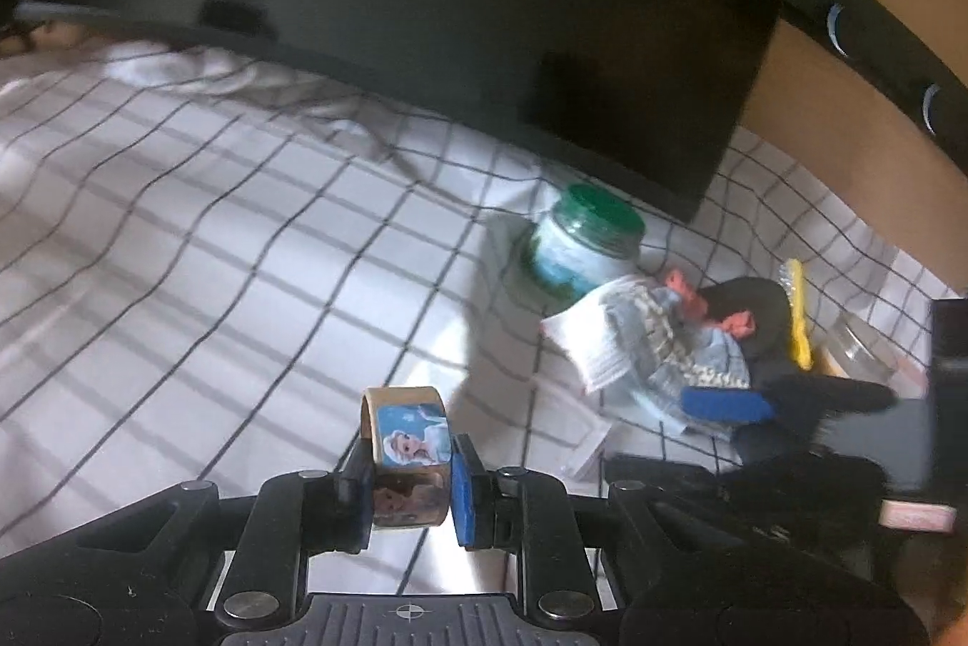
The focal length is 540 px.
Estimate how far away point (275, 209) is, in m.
0.31
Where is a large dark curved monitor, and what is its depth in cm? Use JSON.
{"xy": [586, 4], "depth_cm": 32.3}
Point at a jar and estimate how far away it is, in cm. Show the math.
Position in the image: (586, 243)
Endpoints: (547, 214), (622, 276)
Span in the image = √((622 − 547)² + (276 − 214)²) = 97 px
Actual span ≈ 6.8 cm
Depth = focal length × actual span ÷ span in the image = 540 × 6.8 ÷ 97 = 37.9 cm
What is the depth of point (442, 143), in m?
0.47
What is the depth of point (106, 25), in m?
0.41
